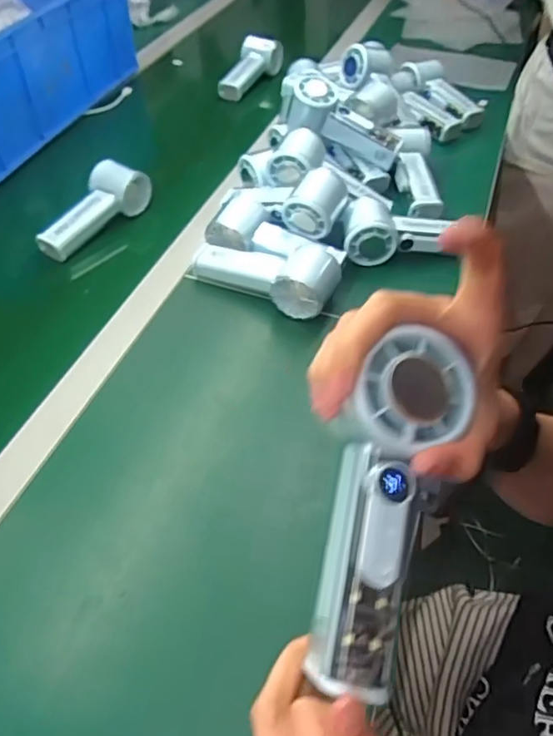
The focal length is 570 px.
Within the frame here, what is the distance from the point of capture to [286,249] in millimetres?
609

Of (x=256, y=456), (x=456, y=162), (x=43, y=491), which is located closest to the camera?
(x=43, y=491)

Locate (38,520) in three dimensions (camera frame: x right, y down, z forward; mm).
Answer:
(-181, 115, 435)

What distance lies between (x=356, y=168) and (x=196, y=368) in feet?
1.17

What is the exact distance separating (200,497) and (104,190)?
416 mm

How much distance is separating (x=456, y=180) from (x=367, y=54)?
23.5 cm

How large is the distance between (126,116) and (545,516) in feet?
3.08

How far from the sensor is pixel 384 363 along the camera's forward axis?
0.25 m

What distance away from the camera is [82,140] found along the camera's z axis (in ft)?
3.20

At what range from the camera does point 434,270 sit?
2.170ft

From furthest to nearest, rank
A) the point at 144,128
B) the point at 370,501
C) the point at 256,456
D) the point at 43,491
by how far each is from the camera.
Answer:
the point at 144,128, the point at 256,456, the point at 43,491, the point at 370,501

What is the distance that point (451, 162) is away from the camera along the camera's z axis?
33.66 inches

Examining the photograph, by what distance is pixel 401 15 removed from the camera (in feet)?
3.95

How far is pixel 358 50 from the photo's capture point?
801mm

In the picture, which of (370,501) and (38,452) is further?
(38,452)

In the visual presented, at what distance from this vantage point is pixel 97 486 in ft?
1.53

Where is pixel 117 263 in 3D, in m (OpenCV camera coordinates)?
(-0.217, -0.143, 0.758)

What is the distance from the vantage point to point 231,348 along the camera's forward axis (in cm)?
58.0

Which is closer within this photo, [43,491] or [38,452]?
[43,491]

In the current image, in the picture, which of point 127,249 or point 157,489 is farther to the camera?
point 127,249

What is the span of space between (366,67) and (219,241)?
0.39m

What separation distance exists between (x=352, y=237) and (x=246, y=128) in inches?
24.41

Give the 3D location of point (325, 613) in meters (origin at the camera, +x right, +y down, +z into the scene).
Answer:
(0.020, 0.104, 0.251)
